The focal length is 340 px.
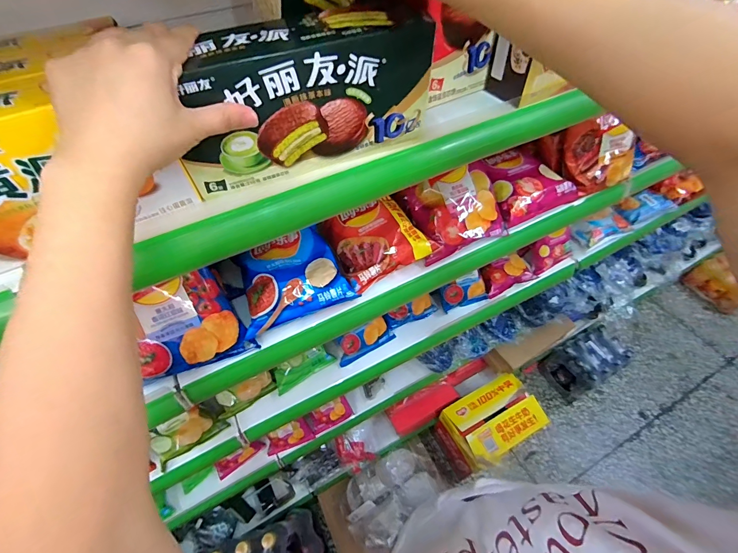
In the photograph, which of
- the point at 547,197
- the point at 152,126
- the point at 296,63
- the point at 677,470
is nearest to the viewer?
the point at 152,126

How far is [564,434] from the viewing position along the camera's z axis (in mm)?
1423

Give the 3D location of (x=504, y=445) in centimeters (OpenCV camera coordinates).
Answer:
(42.9, 53.5, 107.3)

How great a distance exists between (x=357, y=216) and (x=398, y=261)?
0.341ft

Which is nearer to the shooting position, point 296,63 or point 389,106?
point 296,63

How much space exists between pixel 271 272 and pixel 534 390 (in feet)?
4.782

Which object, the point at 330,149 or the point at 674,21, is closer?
the point at 674,21

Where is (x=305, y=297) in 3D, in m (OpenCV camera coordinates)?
(-0.091, 0.029, 0.484)

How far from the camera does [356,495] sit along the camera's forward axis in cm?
113.9

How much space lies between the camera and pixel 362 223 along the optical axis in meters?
0.554

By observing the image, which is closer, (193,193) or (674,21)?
(674,21)

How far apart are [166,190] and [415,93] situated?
0.239 meters

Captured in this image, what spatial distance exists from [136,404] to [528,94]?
0.478 m

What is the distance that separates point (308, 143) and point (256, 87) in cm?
6.5

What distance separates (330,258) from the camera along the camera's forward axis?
0.523 m

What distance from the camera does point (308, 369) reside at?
0.712 meters

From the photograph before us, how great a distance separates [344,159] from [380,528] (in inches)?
45.44

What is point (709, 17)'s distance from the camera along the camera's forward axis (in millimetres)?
170

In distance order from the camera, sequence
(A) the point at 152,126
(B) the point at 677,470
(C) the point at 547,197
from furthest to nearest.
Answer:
(B) the point at 677,470, (C) the point at 547,197, (A) the point at 152,126

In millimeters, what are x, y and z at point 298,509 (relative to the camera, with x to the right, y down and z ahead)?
(-227, 754, 1097)

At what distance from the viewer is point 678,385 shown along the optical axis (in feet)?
5.156

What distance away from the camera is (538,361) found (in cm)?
155.3

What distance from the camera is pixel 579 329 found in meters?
1.568
